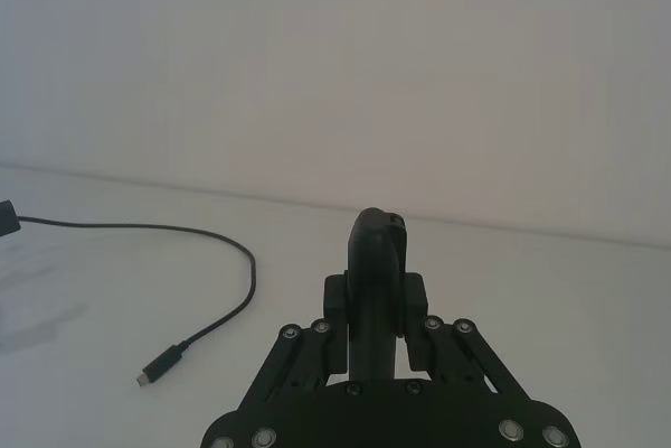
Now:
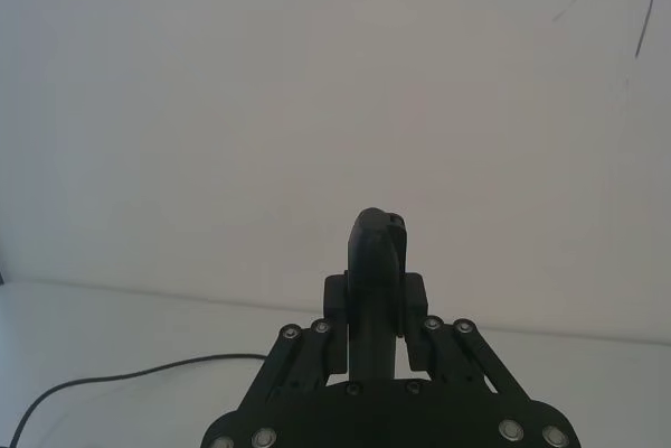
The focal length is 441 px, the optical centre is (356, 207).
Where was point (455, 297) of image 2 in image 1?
[419, 186]
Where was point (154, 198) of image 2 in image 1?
[103, 63]
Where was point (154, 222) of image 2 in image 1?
[103, 90]
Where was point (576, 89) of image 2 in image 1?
out of view
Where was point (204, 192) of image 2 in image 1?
[160, 58]
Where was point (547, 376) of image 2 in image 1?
[502, 257]
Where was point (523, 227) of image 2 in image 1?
[494, 116]
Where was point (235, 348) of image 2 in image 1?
[191, 221]
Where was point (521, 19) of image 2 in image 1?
out of view
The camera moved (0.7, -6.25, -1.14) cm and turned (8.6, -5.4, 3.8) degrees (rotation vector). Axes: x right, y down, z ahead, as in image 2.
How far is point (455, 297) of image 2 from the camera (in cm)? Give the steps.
Same point in image 1: (419, 186)
Lens distortion: small
Corrected for the turn = (419, 186) rotated by (-8.6, 5.4, -3.8) degrees = (463, 247)
Disparity in y = 247 - 297 = -50 px
Pixels from centre = 247 - 207 = 40 px
Depth = (focal length × move down - pixels from centre × move ahead) / disparity = (441 × (-6.25) - 40 × (-1.14)) / (-50) = (-2756.25 - (-45.6)) / (-50) = -2710.65 / (-50) = 54.2 cm
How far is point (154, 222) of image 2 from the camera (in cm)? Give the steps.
Same point in image 1: (103, 90)
Lens distortion: small
Corrected for the turn = (103, 90) rotated by (-8.6, 5.4, -3.8) degrees = (156, 177)
Disparity in y = 177 - 222 = -45 px
Pixels from centre = 177 - 207 = -30 px
Depth = (focal length × move down - pixels from centre × move ahead) / disparity = (441 × (-6.25) - (-30) × (-1.14)) / (-45) = (-2756.25 - 34.2) / (-45) = -2790.45 / (-45) = 62.0 cm
